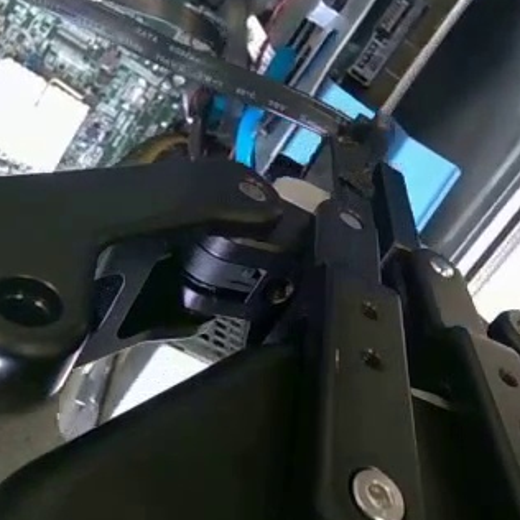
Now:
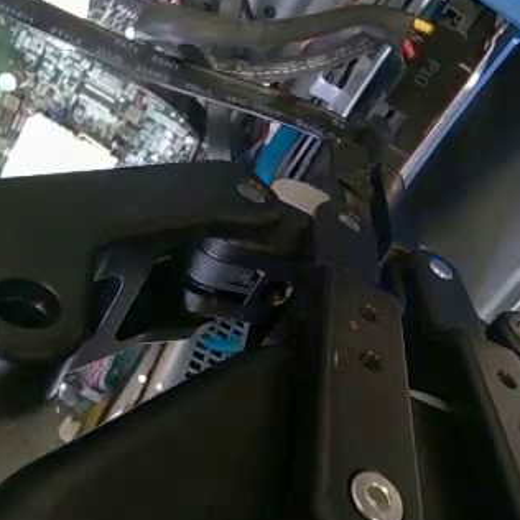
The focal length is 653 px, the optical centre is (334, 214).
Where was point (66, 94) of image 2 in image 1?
[37, 40]
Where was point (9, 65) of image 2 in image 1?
out of view
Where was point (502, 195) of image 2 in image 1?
[475, 115]
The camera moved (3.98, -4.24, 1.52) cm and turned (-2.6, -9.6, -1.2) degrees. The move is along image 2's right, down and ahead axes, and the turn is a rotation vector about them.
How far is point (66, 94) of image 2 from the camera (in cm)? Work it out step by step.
Same point in image 1: (37, 40)
Lens distortion: small
Without the rotation = (37, 40) rotated by (2.6, 9.6, 1.2) degrees = (162, 14)
Shift in x = 162 − 66 = 96 px
Pixels from centre = 162 − 334 = -172 px
Depth = (focal length × move right − pixels from centre × move ahead) ÷ shift = (653 × 3.98 − (-172) × 1.52) ÷ 96 = (2598.94 − (-261.44)) ÷ 96 = 2860.38 ÷ 96 = 29.8 cm
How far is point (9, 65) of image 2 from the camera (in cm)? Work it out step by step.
Same point in image 1: out of view, so can't triangulate
Depth ≈ 29.5 cm
